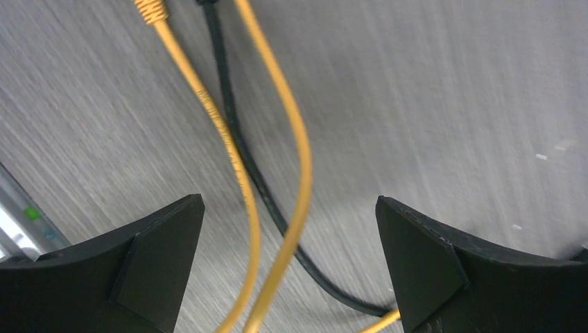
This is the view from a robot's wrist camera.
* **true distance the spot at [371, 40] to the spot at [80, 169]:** 193 mm
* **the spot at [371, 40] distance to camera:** 179 mm
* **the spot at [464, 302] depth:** 75 mm
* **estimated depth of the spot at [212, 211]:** 199 mm
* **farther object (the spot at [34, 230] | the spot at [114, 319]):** the spot at [34, 230]
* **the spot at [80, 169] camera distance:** 182 mm
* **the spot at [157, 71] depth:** 171 mm
